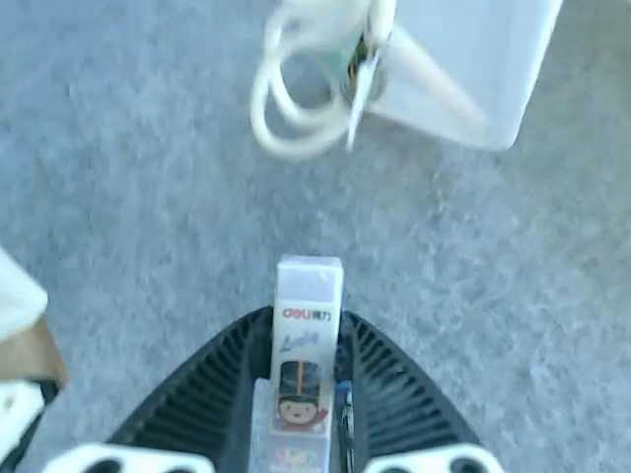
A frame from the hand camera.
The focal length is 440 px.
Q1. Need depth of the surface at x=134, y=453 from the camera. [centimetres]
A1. Around 7.5 cm.

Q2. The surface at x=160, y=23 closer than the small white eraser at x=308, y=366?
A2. Nope.

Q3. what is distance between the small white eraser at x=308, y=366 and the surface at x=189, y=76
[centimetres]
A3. Around 24.2 cm.

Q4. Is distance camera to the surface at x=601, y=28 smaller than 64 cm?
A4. Yep.

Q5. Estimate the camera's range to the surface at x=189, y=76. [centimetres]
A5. Around 29.2 cm.

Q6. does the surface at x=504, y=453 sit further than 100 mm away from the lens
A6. Yep.

